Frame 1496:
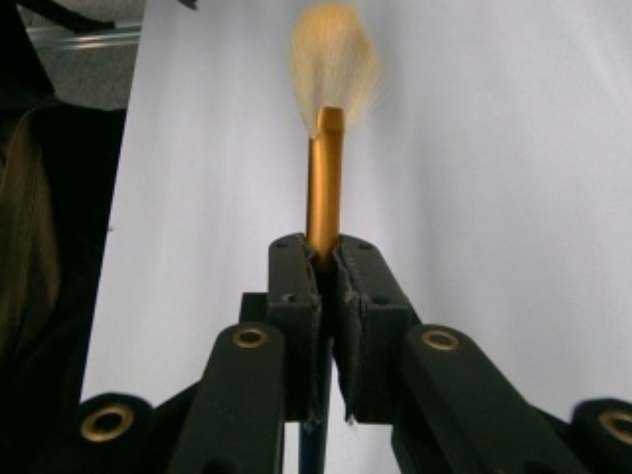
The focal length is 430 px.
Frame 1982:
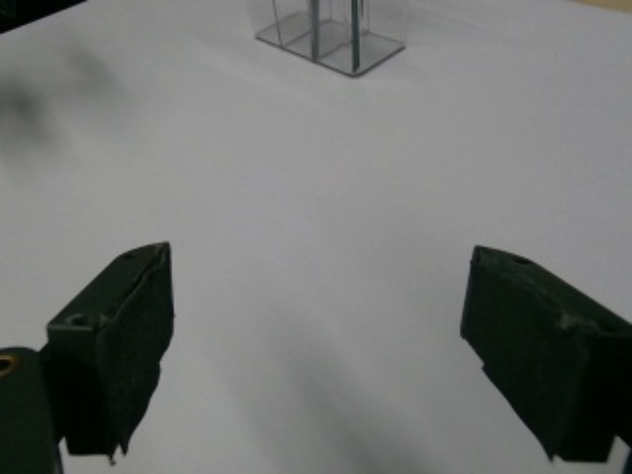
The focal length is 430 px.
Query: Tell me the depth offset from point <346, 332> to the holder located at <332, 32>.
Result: 130 millimetres
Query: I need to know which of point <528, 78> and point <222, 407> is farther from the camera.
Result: point <528, 78>
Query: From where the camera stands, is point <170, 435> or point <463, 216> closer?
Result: point <170, 435>
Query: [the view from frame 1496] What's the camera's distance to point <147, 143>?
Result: 245 millimetres
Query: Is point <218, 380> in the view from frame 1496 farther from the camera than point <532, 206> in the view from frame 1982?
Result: no
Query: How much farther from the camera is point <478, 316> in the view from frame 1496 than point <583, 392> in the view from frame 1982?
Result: 128 millimetres
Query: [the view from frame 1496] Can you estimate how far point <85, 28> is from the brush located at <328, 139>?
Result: 1235 millimetres
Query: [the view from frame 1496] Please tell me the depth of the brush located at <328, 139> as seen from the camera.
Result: 95 millimetres
